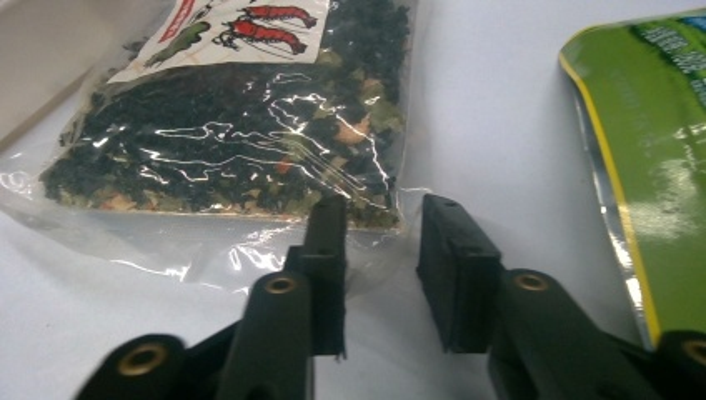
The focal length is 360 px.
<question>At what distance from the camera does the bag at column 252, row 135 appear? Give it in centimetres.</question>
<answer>Around 12.3 centimetres.</answer>
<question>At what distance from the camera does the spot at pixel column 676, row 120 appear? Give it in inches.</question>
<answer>The depth is 3.4 inches.</answer>
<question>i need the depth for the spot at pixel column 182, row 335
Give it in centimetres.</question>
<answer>Its depth is about 11.8 centimetres.</answer>
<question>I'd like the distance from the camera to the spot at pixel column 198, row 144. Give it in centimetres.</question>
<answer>Looks like 12.8 centimetres.</answer>
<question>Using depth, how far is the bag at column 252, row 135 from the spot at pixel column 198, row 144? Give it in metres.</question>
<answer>~0.021 metres</answer>
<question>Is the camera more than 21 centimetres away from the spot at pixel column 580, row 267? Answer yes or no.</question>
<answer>no</answer>
